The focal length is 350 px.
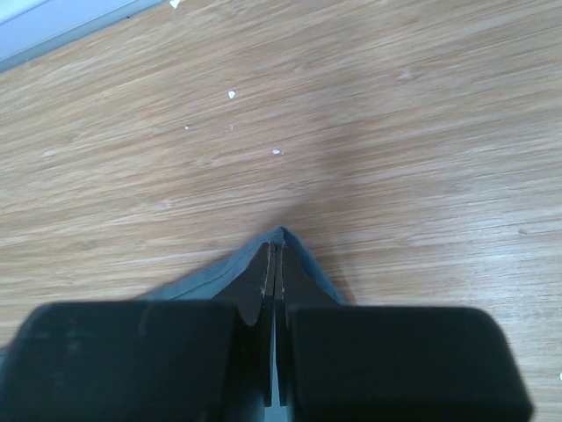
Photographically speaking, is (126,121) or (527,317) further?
(126,121)

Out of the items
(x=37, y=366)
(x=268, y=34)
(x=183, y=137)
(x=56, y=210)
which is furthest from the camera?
(x=56, y=210)

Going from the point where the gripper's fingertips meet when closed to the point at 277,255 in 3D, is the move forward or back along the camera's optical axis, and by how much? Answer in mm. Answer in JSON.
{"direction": "back", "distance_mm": 24}

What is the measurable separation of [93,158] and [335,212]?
151 millimetres

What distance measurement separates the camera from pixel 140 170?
20.0cm

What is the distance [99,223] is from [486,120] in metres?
0.220

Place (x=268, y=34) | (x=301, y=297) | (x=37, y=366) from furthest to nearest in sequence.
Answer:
(x=268, y=34) > (x=301, y=297) > (x=37, y=366)

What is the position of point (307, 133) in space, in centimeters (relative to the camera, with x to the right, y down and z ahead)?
(1.2, -3.7, 16.6)

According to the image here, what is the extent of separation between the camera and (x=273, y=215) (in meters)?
0.179

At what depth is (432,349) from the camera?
0.104ft

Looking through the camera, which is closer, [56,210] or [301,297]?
[301,297]

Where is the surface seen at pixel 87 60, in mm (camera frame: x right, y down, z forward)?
(-113, -87, 198)

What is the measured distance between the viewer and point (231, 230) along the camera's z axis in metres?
0.189

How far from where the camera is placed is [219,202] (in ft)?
0.617

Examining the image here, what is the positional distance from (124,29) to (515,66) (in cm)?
19.2

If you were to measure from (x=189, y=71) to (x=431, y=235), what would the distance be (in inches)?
5.74

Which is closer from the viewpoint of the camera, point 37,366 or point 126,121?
point 37,366

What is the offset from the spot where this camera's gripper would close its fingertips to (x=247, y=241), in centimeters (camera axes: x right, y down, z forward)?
(-1.6, -0.1, 3.7)

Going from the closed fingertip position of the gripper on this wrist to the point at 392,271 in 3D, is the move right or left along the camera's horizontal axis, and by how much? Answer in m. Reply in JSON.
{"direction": "right", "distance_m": 0.056}

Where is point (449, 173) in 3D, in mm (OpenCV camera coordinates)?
(73, -16, 150)

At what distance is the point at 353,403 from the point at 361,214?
141 mm

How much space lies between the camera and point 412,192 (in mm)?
156

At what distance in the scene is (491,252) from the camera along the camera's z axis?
0.494ft

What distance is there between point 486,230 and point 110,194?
8.11 inches

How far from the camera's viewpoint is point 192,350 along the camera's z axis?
32 millimetres

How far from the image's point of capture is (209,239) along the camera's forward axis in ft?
0.637

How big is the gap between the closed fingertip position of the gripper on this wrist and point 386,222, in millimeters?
55
